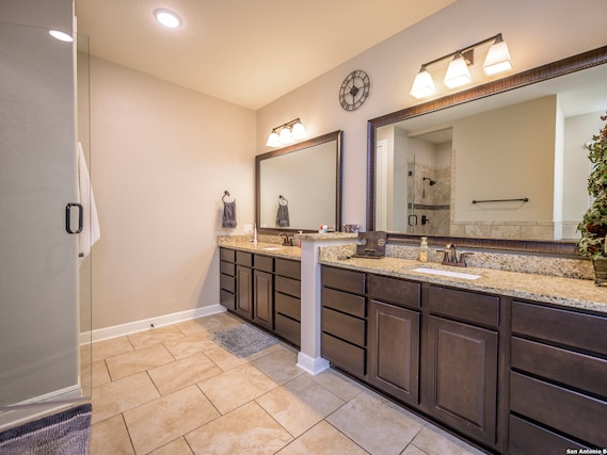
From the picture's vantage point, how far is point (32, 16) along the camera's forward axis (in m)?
1.85

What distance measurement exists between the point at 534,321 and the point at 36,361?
2857 mm

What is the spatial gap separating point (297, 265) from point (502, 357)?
153cm

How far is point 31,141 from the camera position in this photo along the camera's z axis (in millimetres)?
1802

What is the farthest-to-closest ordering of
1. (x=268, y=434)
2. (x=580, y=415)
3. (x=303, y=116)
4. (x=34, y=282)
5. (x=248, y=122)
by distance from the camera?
1. (x=248, y=122)
2. (x=303, y=116)
3. (x=34, y=282)
4. (x=268, y=434)
5. (x=580, y=415)

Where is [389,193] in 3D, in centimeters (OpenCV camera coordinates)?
(75, -30, 232)

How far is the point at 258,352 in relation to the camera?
2491mm

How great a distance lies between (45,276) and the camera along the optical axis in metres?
1.85

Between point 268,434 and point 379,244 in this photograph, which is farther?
point 379,244

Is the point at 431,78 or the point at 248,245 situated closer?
the point at 431,78

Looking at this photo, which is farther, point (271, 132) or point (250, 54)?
point (271, 132)

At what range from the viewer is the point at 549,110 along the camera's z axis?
1.55 meters

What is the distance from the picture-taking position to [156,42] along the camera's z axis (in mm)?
2471

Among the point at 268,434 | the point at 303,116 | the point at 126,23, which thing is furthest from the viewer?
the point at 303,116

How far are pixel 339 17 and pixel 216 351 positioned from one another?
298cm

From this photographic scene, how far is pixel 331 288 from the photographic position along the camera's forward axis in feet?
6.79

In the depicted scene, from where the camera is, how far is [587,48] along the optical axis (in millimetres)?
1421

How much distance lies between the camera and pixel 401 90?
7.34ft

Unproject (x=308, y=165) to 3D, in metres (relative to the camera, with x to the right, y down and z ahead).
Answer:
(0.07, -0.70, 3.10)

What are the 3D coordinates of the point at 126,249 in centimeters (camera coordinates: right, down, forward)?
(-185, 23, 297)

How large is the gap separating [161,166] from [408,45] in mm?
2750

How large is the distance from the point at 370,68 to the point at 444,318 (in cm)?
219

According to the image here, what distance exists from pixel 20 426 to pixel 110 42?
115 inches
